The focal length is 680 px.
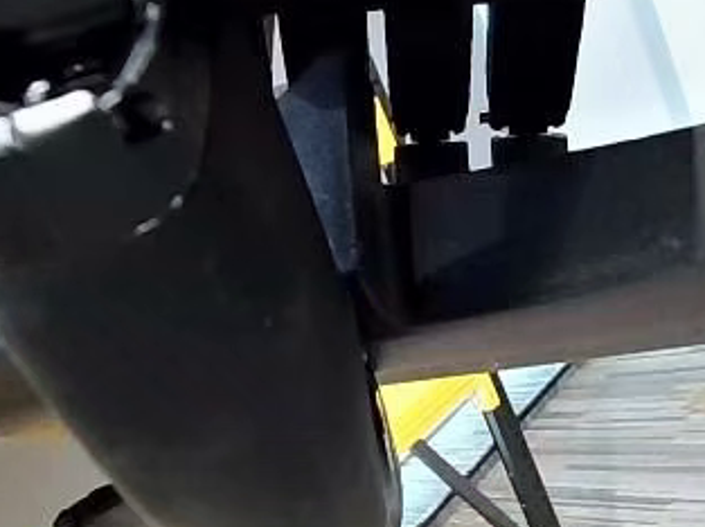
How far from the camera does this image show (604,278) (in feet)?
0.250

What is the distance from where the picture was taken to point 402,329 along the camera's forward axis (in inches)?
3.11

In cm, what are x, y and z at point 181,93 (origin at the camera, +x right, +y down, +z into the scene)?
(-1.4, -1.4, 5.4)

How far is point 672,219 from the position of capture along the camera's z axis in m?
0.075

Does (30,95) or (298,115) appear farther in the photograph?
(298,115)

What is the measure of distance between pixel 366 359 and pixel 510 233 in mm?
23

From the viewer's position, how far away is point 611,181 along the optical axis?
0.079 metres

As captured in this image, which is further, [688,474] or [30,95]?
[688,474]

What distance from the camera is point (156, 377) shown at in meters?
0.065

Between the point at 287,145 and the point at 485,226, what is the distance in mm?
28

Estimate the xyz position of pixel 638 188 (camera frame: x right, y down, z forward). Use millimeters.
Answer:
(33, -9, 77)

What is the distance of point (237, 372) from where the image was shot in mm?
67

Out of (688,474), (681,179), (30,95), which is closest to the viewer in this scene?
(30,95)

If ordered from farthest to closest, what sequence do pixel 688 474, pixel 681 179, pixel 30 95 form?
1. pixel 688 474
2. pixel 681 179
3. pixel 30 95

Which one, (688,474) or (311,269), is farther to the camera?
(688,474)

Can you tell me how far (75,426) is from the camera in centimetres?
6.9

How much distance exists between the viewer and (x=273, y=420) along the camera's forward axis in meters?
0.072

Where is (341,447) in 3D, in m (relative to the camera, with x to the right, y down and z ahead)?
(-0.001, 0.021, 0.078)

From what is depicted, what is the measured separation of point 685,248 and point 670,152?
12 millimetres

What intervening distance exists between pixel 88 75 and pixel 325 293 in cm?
3.0

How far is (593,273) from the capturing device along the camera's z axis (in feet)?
0.252
